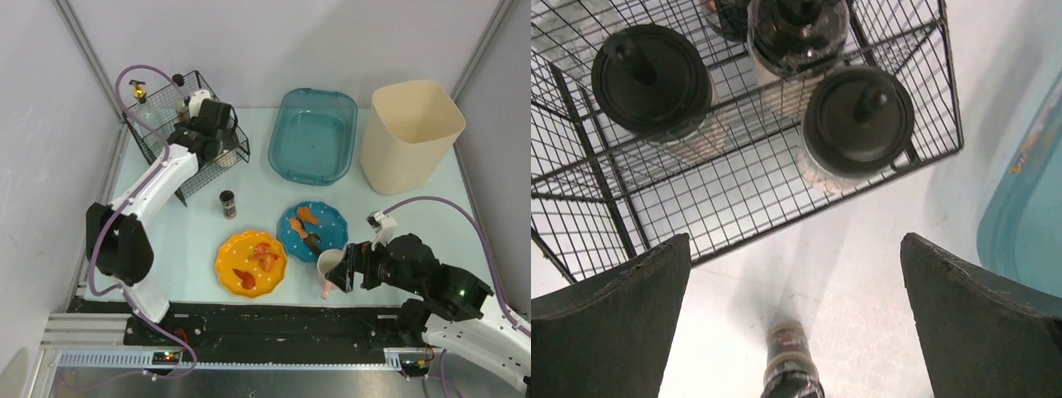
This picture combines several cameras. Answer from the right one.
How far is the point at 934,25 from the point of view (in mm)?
199

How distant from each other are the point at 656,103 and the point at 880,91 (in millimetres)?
119

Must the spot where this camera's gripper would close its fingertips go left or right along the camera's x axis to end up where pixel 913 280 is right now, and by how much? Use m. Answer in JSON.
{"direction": "right", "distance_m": 0.044}

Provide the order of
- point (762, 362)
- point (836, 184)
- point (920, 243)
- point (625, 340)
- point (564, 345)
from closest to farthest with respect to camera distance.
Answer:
point (564, 345)
point (625, 340)
point (920, 243)
point (836, 184)
point (762, 362)

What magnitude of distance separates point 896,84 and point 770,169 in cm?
16.5

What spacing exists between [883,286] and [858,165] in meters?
0.18

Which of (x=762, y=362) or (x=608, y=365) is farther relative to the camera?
(x=762, y=362)

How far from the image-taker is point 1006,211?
0.878ft

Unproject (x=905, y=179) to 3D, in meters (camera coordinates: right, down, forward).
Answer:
(0.107, -0.019, 0.348)

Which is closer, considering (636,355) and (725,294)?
(636,355)

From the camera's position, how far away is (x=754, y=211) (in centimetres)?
33.8

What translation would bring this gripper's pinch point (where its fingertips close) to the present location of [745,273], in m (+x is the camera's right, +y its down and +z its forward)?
(-0.048, 0.052, 0.188)

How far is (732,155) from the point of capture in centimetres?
33.6

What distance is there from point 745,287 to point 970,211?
231 mm

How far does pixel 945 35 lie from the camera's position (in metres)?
0.20

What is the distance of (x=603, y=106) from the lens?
193 millimetres

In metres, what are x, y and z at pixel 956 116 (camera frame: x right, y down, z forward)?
(0.101, -0.052, 0.223)

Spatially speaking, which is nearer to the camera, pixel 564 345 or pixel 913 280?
pixel 564 345

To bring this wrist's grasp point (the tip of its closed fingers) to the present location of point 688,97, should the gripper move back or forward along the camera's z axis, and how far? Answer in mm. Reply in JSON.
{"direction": "forward", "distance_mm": 50}

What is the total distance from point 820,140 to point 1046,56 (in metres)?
0.31

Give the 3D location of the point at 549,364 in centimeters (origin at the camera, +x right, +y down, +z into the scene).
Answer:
(-4.6, 3.1, 6.6)

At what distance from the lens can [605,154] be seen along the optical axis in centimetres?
18.2

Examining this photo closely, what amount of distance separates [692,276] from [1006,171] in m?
0.31

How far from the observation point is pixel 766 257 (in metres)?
0.34

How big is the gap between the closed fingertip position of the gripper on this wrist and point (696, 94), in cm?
10.9

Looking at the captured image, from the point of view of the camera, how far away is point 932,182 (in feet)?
1.15

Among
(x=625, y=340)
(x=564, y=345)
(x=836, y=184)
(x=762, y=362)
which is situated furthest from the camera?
(x=762, y=362)
